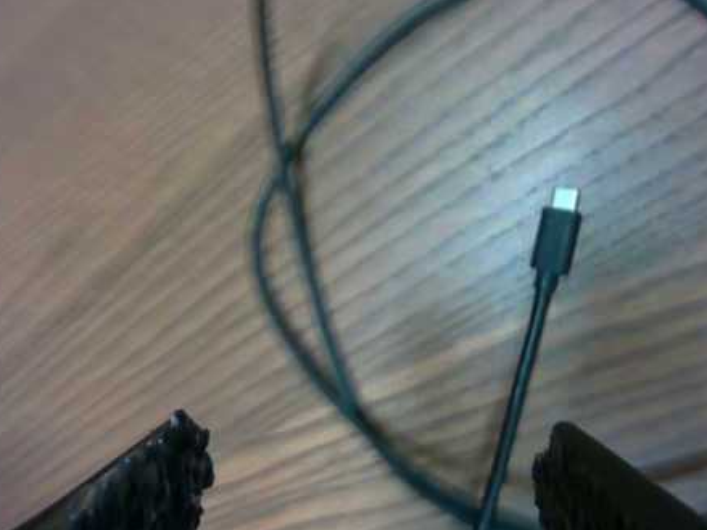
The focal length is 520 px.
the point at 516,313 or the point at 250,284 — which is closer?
the point at 516,313

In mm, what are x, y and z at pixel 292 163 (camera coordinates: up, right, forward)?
(39, -23, 202)

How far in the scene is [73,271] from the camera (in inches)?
9.73

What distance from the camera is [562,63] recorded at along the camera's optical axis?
0.537 feet

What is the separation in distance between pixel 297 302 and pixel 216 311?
3.7 cm

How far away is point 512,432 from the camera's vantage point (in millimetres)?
167

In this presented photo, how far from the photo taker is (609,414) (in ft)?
0.517

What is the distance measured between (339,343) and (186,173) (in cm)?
9.8

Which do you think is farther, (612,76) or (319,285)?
(319,285)

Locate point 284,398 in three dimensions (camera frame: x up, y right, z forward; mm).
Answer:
(-51, -26, 202)

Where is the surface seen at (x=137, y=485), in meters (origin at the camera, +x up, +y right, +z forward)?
(-0.029, -0.028, 0.071)

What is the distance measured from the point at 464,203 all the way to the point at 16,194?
8.70 inches

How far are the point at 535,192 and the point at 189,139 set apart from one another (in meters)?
0.142

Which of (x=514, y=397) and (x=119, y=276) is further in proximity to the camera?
(x=119, y=276)

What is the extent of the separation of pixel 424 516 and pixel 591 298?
0.093 metres

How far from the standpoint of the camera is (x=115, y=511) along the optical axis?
2.57 inches

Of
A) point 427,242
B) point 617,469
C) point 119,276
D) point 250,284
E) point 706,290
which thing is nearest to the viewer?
point 617,469

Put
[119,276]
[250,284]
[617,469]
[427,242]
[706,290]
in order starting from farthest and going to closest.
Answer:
[119,276], [250,284], [427,242], [706,290], [617,469]

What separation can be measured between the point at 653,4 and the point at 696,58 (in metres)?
0.022

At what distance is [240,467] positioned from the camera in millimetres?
210

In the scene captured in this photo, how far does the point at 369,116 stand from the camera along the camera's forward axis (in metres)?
0.190

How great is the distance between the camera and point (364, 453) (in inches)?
7.45

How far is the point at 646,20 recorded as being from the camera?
6.06 inches
